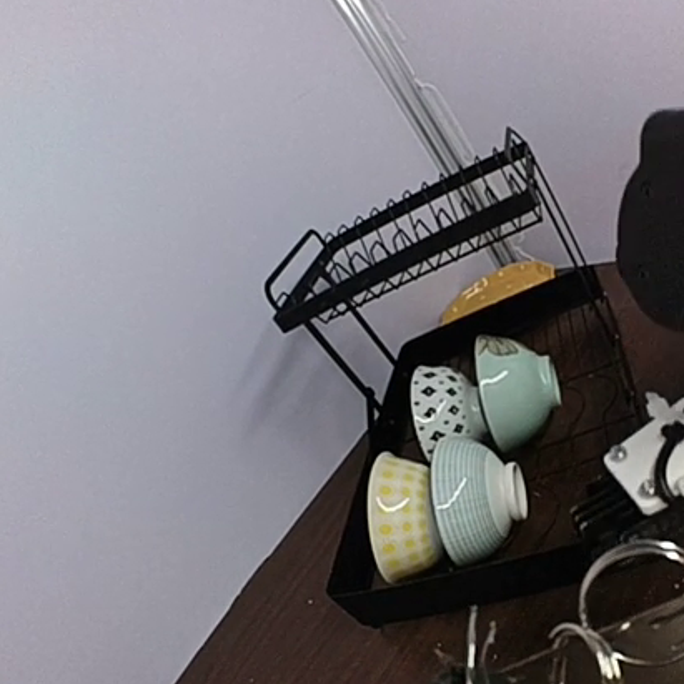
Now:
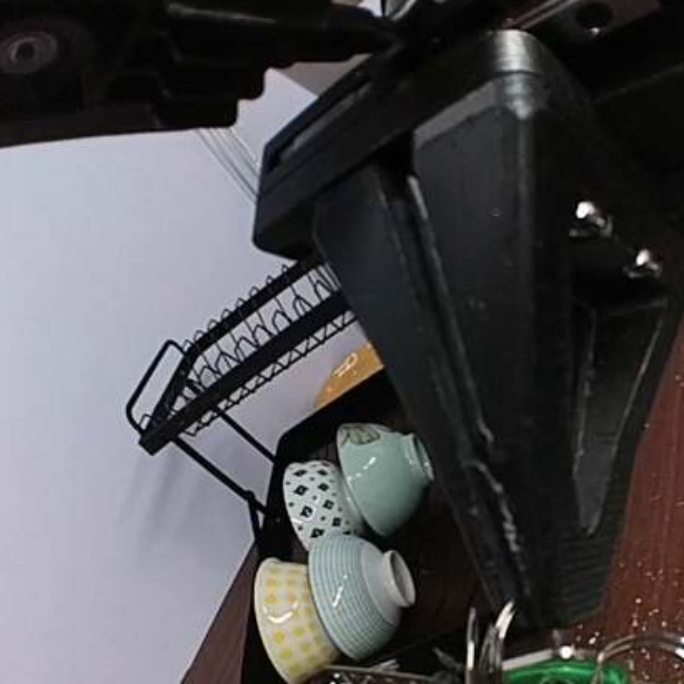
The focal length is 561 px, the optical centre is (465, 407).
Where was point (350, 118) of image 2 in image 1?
moved
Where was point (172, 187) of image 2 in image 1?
[328, 87]
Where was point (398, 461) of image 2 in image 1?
[531, 379]
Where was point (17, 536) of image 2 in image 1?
[124, 397]
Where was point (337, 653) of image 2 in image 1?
[439, 555]
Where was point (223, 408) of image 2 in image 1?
[357, 303]
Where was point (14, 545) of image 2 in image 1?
[119, 405]
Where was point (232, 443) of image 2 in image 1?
[357, 340]
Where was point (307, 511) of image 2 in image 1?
[431, 413]
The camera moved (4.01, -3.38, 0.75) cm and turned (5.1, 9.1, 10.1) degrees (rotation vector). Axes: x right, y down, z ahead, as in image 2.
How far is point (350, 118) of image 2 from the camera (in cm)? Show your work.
Match in image 1: it moved, so can't triangulate
Depth by eye ~ 8.5 cm
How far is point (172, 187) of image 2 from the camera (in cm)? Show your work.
Match in image 1: (328, 87)
Lens distortion: too large to triangulate
Depth by eye ~ 69.9 cm
